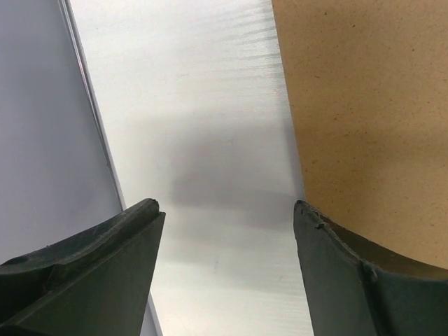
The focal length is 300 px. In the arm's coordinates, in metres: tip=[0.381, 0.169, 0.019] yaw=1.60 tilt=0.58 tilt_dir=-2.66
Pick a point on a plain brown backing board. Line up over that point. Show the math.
Plain brown backing board: pixel (409, 70)
Where the gripper would land: (231, 197)
Error right in the image ≈ 0.072 m
Error up in the image ≈ 0.065 m
Image right, in the arm's axes = (cos(yaw), sin(yaw)) = (cos(1.60), sin(1.60)) = (-0.029, 1.000)
Image up, in the arm's axes = (-sin(yaw), cos(yaw)) = (-1.000, -0.029)
Move = error right × image right + error up × image up = 0.072 × (-0.029, 1.000) + 0.065 × (-1.000, -0.029) = (-0.067, 0.070) m
Target = tip + move = (0.381, 0.169) + (-0.067, 0.070) = (0.314, 0.239) m
Distance to move = √((-0.067)² + 0.070²) = 0.097 m
Lined up before moving (within 0.02 m)? 0.097 ≥ 0.02, so no
